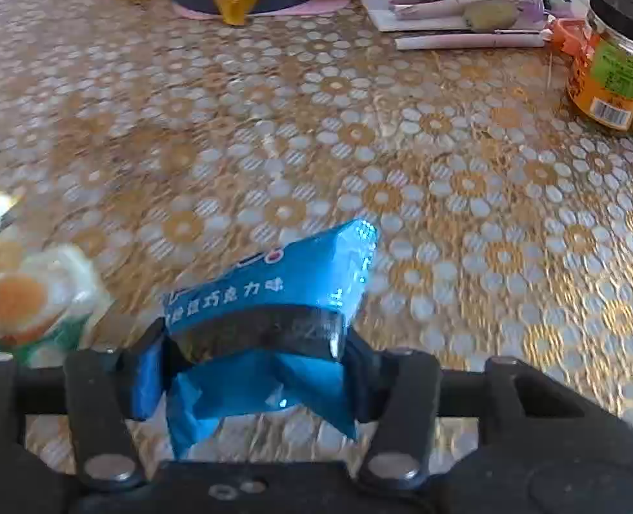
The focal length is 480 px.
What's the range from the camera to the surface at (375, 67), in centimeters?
I'd estimate 29.5 centimeters.
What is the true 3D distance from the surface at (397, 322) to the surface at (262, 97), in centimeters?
It's about 15.8 centimeters.
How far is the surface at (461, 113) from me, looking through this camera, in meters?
About 0.274 meters from the camera.
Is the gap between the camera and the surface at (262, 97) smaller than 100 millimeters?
Nope.
